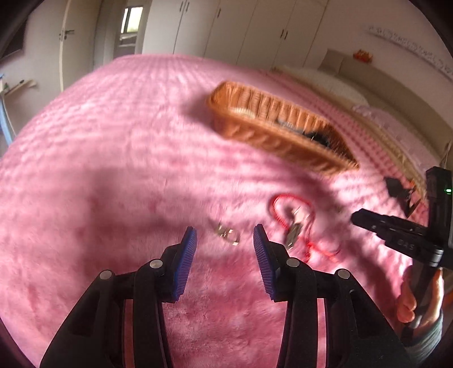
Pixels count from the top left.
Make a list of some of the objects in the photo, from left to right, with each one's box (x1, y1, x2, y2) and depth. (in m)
1. brown wicker basket: [207, 82, 359, 174]; 0.322 m
2. small metal clip: [217, 222, 240, 246]; 0.160 m
3. red cord bracelet: [269, 193, 338, 263]; 0.182 m
4. white pillow: [279, 66, 369, 106]; 0.873 m
5. small metal clip: [285, 222, 302, 250]; 0.179 m

